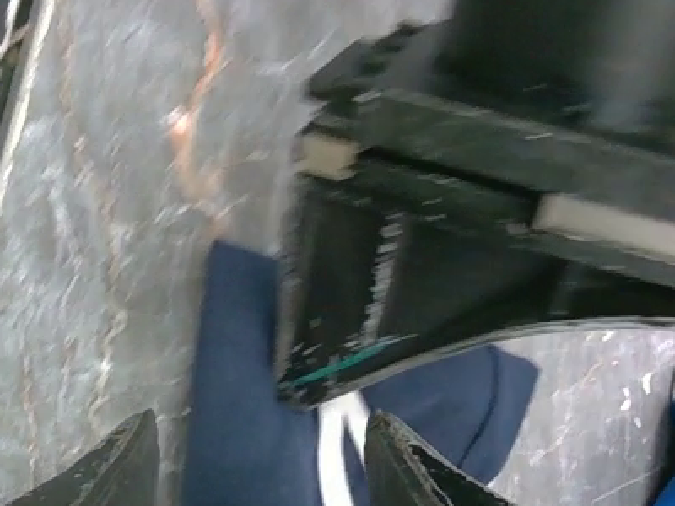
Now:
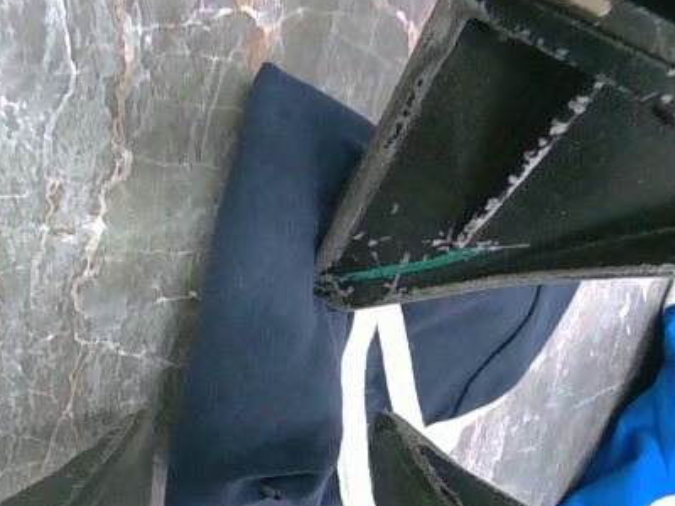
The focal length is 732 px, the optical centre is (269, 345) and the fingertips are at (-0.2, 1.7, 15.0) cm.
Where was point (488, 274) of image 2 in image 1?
[395, 360]
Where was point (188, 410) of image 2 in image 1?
[188, 496]
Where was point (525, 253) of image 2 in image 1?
[417, 341]
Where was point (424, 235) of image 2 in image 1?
[341, 340]
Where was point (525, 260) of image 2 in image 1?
[418, 346]
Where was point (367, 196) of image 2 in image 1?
[291, 316]
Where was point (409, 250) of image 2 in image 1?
[334, 353]
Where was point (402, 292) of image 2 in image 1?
[339, 386]
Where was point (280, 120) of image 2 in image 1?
[230, 276]
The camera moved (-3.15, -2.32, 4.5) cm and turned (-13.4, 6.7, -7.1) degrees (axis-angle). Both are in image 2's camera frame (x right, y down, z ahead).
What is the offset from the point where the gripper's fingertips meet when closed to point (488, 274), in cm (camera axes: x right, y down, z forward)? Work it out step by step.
Match in image 1: (395, 360)
Lens distortion: small
With the camera's turn undone = (395, 360) rotated by (13.4, -6.7, 7.1) degrees = (318, 198)
Shift in x = 318 - 488 = -170 px
Pixels from centre = 318 - 269 = 49 px
Depth = (focal length * move right - pixels from centre * move ahead) / shift = (732 * (-3.15) - 49 * 4.5) / (-170) = (-2305.8 - 220.5) / (-170) = -2526.3 / (-170) = 14.9 cm
Right of the camera = (x - centre x) * depth / focal length = (488 - 269) * 14.9 / 732 = 4.5 cm
Down from the camera = (y - centre y) * depth / focal length = (274 - 345) * 14.9 / 732 = -1.4 cm
From the fingertips = (right, down, depth) - fingertips = (4.5, -1.4, 14.9) - (-0.2, 1.7, 15.0) = (4.7, -3.1, -0.1) cm
If I closed now, would that point be between the fingertips? no
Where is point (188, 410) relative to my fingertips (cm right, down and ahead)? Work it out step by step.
Match in image 1: (188, 496)
Lens distortion: small
With the camera's turn undone = (188, 496) rotated by (13.4, -6.7, 7.1) degrees = (94, 308)
Shift in y = 308 - 410 = -102 px
Pixels from centre = 308 - 345 = -37 px
Depth = (focal length * move down - pixels from centre * move ahead) / shift = (732 * (-2.32) - (-37) * 4.5) / (-102) = (-1698.24 - (-166.5)) / (-102) = -1531.74 / (-102) = 15.0 cm
Right of the camera = (x - centre x) * depth / focal length = (188 - 269) * 15.0 / 732 = -1.7 cm
Down from the camera = (y - centre y) * depth / focal length = (410 - 345) * 15.0 / 732 = 1.3 cm
From the fingertips = (right, down, depth) - fingertips = (-1.7, 1.3, 15.0) - (-0.2, 1.7, 15.0) = (-1.5, -0.4, 0.0) cm
If I closed now, would that point be between the fingertips? yes
